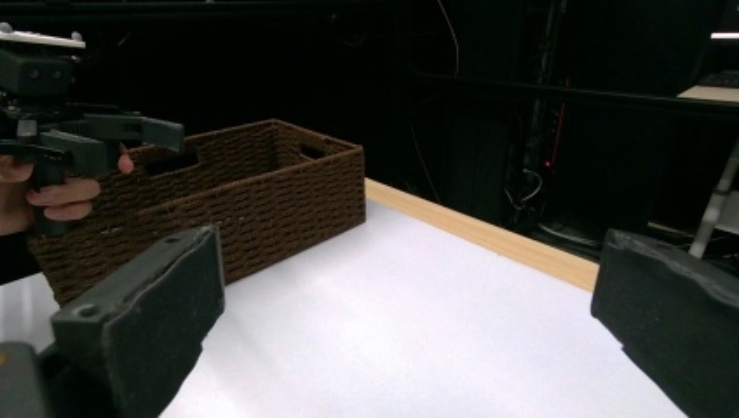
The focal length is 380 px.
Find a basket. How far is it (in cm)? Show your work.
Location: (262, 190)
Endpoints: (32, 248), (363, 176)
Apparent size = √((363 − 32)² + (248 − 176)²) = 339 px
True size ≈ 37.4 cm
Distance = focal length × true size / apparent size = 380 × 37.4 / 339 = 41.9 cm
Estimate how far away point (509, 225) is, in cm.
166.4
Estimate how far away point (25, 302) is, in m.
0.46
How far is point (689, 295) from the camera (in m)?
0.06
